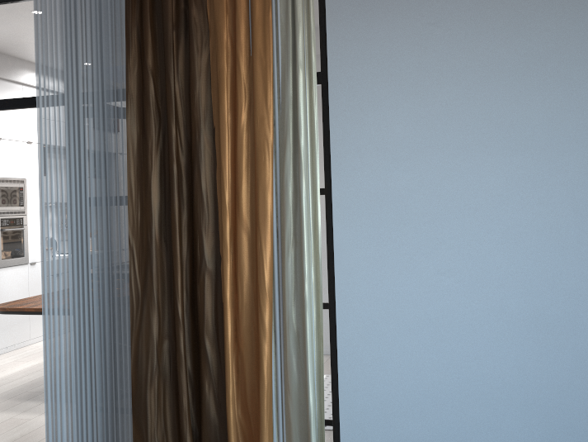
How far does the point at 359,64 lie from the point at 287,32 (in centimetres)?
33

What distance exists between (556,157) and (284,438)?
1566 millimetres

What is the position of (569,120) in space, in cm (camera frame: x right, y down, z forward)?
(105, -38, 285)

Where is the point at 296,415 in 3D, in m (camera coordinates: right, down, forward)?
(0.01, 0.80, 3.04)

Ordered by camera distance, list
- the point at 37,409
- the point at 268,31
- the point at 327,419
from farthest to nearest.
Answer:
the point at 37,409
the point at 327,419
the point at 268,31

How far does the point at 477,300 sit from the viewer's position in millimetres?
2950

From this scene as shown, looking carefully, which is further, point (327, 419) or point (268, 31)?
point (327, 419)

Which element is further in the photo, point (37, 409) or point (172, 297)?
point (37, 409)

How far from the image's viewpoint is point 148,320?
121 inches

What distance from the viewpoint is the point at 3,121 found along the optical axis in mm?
8036

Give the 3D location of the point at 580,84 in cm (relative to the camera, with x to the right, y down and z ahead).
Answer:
(109, -52, 284)

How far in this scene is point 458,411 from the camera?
2.98m

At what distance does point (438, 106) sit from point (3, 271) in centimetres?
640

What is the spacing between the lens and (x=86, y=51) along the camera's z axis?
3.29 m

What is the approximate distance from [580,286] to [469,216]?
0.48 meters

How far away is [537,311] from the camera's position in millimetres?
2899

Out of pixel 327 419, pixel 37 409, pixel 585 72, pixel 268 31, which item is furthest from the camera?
pixel 37 409

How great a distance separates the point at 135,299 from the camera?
3.08 meters

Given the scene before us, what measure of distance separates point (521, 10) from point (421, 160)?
691mm

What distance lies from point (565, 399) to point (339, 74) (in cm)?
155

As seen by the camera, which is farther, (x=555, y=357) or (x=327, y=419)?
(x=327, y=419)

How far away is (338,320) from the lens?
3084 mm

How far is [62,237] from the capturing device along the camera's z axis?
3.35 meters
